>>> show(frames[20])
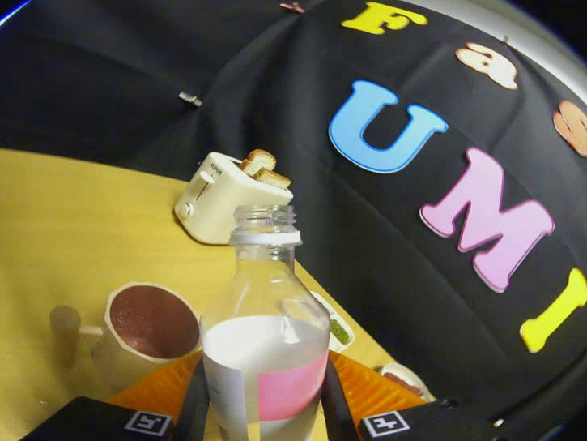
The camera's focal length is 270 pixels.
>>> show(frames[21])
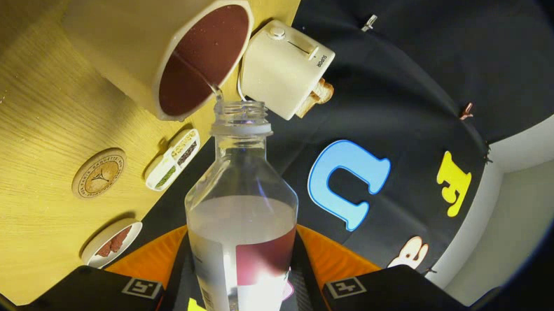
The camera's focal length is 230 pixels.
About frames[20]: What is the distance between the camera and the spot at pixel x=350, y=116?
Roughly 0.78 meters from the viewpoint.
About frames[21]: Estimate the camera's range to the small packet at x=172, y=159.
Roughly 0.36 meters.
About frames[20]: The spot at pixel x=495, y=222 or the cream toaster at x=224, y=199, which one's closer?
The cream toaster at x=224, y=199, I think.
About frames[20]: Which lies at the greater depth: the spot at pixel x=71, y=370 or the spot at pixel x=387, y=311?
The spot at pixel x=387, y=311 is further away.
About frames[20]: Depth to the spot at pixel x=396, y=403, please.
The spot at pixel x=396, y=403 sits about 0.08 meters away.
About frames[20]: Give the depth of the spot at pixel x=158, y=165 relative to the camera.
I'd estimate 1.02 meters.
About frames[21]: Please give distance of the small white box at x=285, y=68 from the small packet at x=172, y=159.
approx 0.28 meters
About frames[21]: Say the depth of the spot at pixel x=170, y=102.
Around 0.11 meters.
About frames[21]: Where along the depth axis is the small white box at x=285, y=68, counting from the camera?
Close to 0.40 meters.
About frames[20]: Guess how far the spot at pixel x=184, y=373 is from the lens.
Roughly 0.10 meters from the viewpoint.
